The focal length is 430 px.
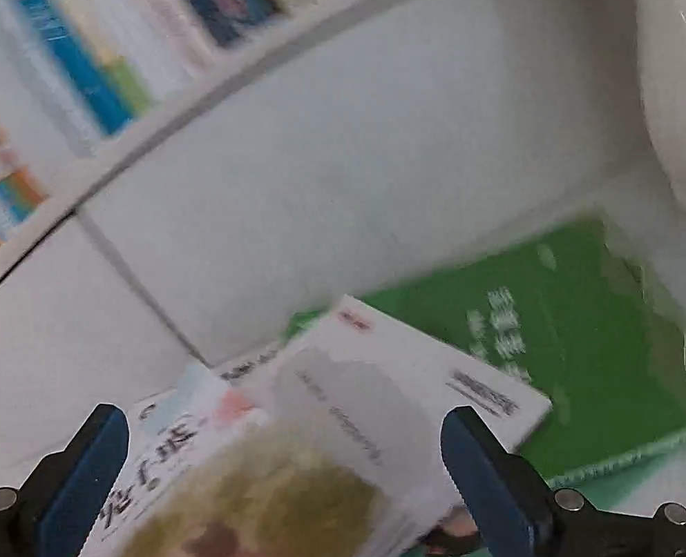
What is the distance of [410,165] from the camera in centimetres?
25.3

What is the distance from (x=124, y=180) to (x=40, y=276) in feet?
0.375

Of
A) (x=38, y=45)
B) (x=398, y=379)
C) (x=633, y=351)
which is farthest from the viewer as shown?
(x=38, y=45)

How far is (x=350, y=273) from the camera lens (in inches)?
11.23

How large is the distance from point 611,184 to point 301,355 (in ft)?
0.756

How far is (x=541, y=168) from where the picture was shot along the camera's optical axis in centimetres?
25.5

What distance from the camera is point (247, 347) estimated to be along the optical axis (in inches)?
12.04

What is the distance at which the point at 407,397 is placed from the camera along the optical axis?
161 millimetres

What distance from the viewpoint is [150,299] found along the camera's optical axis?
28.6 cm

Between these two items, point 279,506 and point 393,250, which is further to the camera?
point 393,250

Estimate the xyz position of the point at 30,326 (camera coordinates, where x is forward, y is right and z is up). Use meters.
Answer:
(0.289, -0.264, -0.041)

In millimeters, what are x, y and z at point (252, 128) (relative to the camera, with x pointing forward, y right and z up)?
(236, -51, 89)

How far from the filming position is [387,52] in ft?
0.721

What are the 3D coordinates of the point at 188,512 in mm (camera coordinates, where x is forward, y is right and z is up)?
(161, -66, -106)

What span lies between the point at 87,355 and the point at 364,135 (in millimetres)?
278

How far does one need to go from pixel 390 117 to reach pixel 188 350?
222mm

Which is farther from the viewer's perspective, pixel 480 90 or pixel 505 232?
pixel 505 232

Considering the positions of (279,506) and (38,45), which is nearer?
(279,506)

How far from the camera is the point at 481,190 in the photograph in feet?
0.858

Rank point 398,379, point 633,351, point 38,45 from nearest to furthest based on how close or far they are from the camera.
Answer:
1. point 633,351
2. point 398,379
3. point 38,45

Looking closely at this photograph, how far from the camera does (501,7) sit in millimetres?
206

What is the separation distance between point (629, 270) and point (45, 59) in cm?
38.2

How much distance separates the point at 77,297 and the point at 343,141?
228 mm
